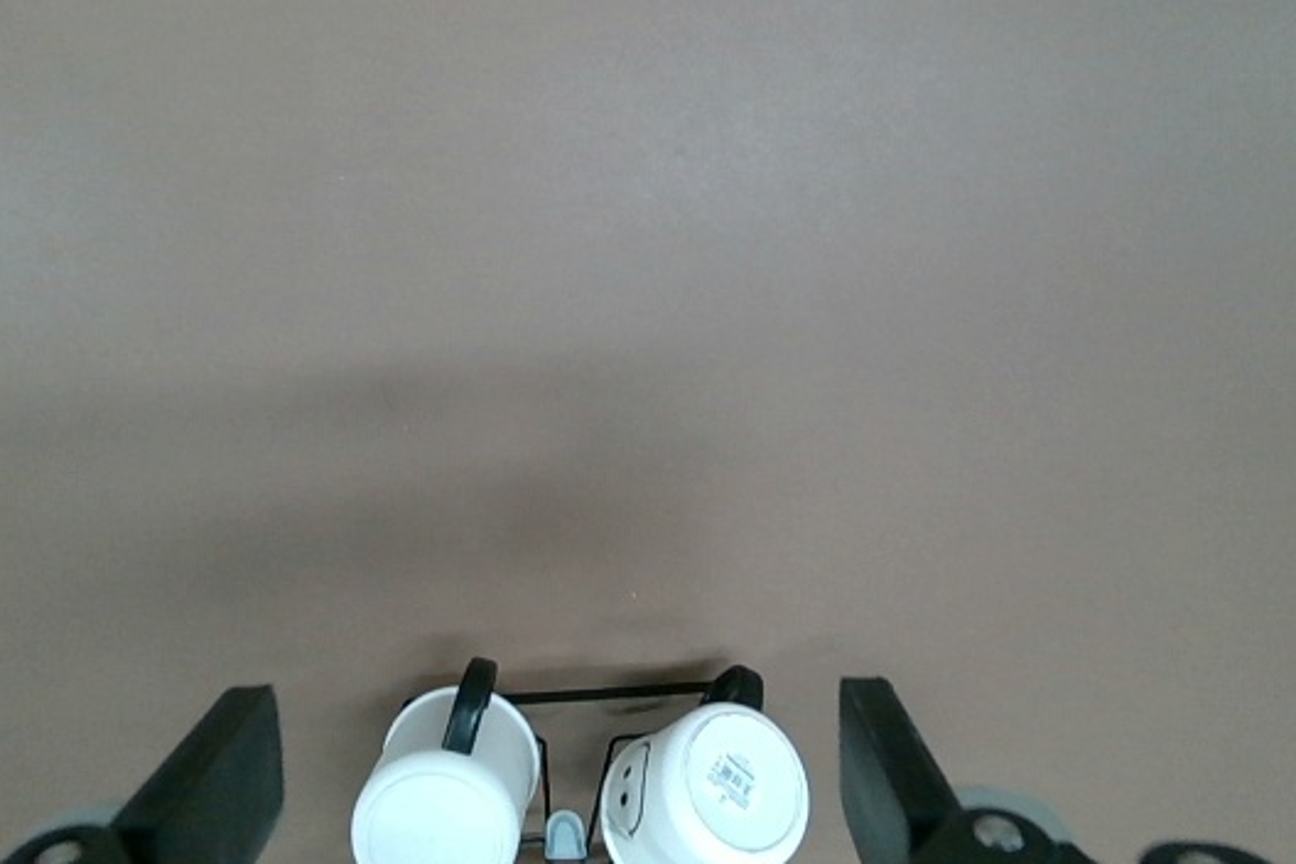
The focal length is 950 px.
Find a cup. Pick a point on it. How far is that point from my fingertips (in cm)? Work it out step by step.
Where the fingertips would meet: pixel (562, 698), depth ≈ 16.4 cm
Cup: pixel (447, 796), depth ≈ 47.5 cm
Forward = object depth - fingertip depth = 47.5 - 16.4 = 31.1 cm
Right of the fingertips ≈ -7.8 cm
Down from the fingertips ≈ 16.4 cm
Straight-line distance = sqrt(forward^2 + right^2 + down^2) = sqrt(31.1^2 + (-7.8)^2 + 16.4^2) = 36.0 cm
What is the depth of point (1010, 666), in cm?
63.2
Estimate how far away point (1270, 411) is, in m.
0.610
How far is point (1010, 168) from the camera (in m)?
0.587
